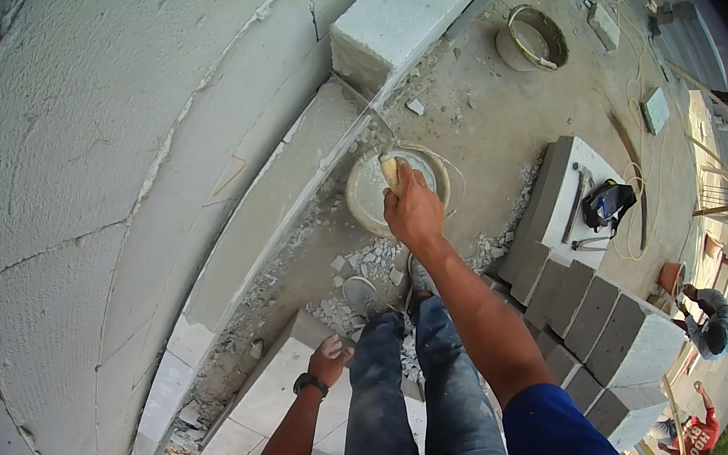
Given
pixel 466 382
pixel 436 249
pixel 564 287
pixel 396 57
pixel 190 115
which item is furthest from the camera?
pixel 564 287

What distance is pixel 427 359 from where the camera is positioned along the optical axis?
71.1 centimetres

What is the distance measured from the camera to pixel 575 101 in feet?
3.11

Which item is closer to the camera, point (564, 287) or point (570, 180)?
point (564, 287)

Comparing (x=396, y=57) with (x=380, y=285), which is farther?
(x=380, y=285)

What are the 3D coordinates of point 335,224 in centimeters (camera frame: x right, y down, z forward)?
(-9.7, -1.2, 97.9)

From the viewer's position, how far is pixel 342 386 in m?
0.98

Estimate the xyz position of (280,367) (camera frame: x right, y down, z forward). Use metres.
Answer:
(-0.284, 0.479, 0.870)

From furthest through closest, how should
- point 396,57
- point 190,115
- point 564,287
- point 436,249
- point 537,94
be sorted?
point 537,94
point 564,287
point 436,249
point 396,57
point 190,115

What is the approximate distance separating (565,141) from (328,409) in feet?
4.51

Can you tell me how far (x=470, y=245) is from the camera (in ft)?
3.37

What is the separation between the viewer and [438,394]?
58.3 centimetres

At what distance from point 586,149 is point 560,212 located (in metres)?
0.27

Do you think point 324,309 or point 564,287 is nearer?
point 564,287

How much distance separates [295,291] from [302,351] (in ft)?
0.81

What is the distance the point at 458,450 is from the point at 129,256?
64.5 cm

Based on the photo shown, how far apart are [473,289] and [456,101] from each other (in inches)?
31.05

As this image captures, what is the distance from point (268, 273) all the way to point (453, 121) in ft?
2.80

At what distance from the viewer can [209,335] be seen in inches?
22.25

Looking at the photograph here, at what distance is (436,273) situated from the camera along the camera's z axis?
383 mm

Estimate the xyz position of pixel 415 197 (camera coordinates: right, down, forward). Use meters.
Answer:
(0.075, -0.043, 0.410)

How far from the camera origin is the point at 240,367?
1.10 metres

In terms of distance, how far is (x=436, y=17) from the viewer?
0.29 metres
